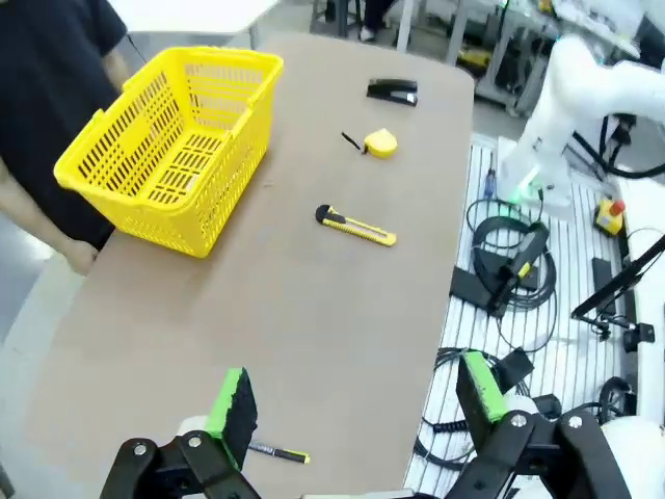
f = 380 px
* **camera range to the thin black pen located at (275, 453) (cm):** 44.7
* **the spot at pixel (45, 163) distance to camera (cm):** 58.0
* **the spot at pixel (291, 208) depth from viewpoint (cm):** 65.3
